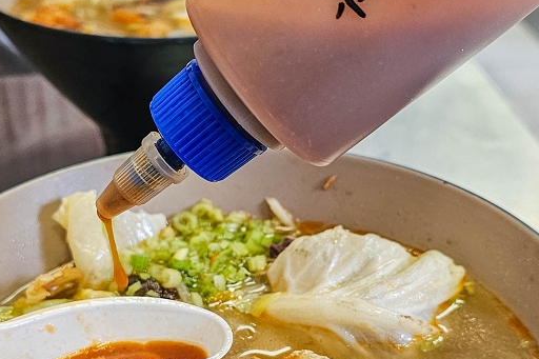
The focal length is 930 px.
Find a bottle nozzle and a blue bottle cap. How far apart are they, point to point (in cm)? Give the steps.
Bottle nozzle: pixel (141, 177), depth ≈ 26.4 cm
Blue bottle cap: pixel (201, 126), depth ≈ 24.5 cm
Offset across the image ≈ 2.2 cm
Depth offset = 26.4 − 24.5 = 1.9 cm
Total distance = √(offset across the image² + depth offset²) = √(2.2² + 1.9²) = 2.9 cm
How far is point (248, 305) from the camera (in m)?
0.353
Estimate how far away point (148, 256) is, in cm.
36.4
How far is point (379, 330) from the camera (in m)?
0.330
